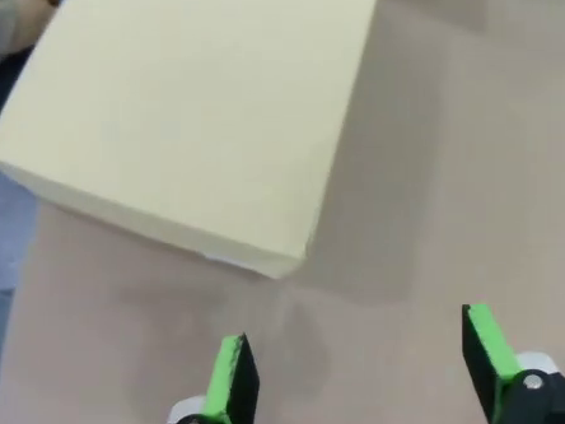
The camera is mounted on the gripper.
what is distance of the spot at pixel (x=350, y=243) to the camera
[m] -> That's 0.398 m.
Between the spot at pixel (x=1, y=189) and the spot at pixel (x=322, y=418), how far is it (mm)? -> Straight line: 1308 mm.
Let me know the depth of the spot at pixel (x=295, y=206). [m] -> Maybe 0.272 m.
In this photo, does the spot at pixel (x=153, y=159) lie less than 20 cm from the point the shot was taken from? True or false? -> False
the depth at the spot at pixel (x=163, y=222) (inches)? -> Somewhere near 10.7 in.
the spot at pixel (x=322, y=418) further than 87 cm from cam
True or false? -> False
